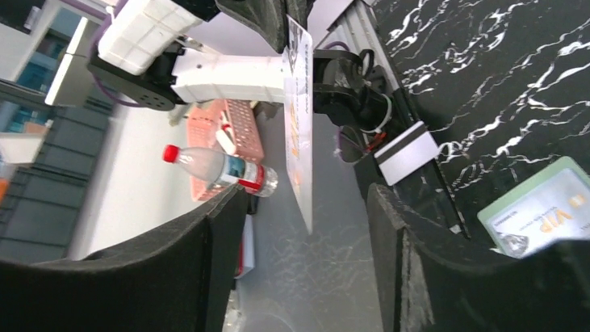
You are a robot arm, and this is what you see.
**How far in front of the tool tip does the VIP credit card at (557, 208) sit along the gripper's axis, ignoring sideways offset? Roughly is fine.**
8 centimeters

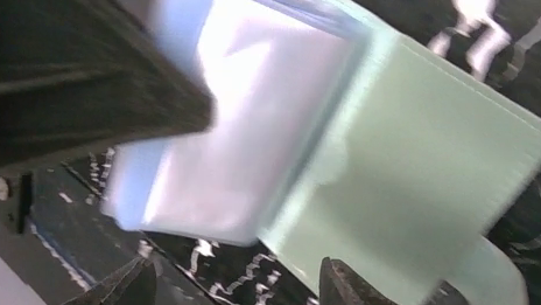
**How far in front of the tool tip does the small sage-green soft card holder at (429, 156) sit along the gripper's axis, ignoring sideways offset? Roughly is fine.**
4 centimeters

